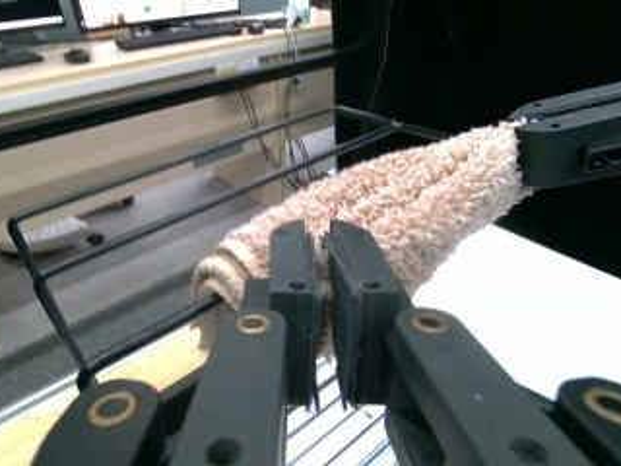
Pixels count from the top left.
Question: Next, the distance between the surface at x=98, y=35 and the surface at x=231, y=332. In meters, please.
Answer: around 1.695 meters

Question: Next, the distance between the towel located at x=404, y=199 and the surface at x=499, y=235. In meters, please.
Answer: around 0.529 meters

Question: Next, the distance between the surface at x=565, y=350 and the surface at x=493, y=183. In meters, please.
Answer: around 0.375 meters

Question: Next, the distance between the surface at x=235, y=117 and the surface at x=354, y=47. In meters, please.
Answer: around 0.478 meters

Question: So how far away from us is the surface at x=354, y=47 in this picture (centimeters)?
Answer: around 129.6 centimeters

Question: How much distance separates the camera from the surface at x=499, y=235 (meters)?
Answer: around 0.616 meters

